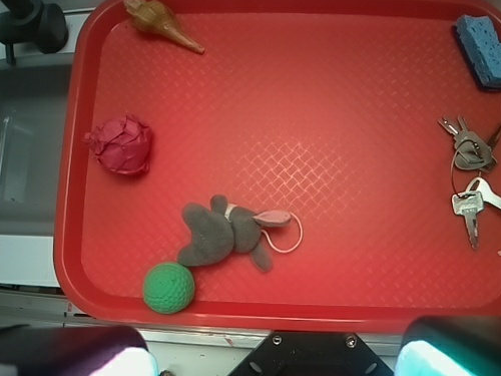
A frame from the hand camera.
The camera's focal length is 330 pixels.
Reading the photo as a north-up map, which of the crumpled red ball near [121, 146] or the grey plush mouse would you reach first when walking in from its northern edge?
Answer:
The crumpled red ball
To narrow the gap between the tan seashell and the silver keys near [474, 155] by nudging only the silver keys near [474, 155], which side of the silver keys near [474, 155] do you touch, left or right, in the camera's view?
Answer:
Right
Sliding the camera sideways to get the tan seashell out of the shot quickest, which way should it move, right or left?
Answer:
Right
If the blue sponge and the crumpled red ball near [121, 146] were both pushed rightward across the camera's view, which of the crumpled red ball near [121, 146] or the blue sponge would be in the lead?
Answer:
The blue sponge
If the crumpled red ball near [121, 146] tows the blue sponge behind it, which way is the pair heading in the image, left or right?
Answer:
Left
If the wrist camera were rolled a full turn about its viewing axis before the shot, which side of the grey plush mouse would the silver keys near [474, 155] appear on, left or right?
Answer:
Right
